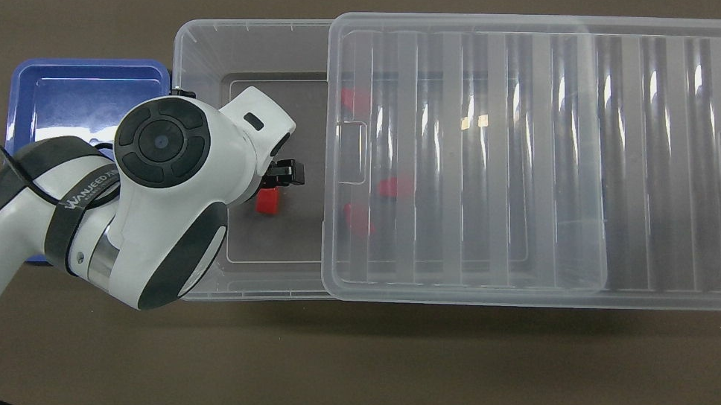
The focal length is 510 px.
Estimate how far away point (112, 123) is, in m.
0.86
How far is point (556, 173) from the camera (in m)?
0.67
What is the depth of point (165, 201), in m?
0.38
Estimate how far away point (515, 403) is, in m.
0.81
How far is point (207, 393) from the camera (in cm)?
81.5
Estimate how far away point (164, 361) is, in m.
0.82
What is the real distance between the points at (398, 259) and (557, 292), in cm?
20.7
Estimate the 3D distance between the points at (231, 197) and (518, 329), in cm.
57.0
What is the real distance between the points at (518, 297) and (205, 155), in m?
0.46
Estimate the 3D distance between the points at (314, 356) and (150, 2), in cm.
66.2
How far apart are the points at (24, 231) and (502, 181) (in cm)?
54.5
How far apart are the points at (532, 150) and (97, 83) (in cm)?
70.5
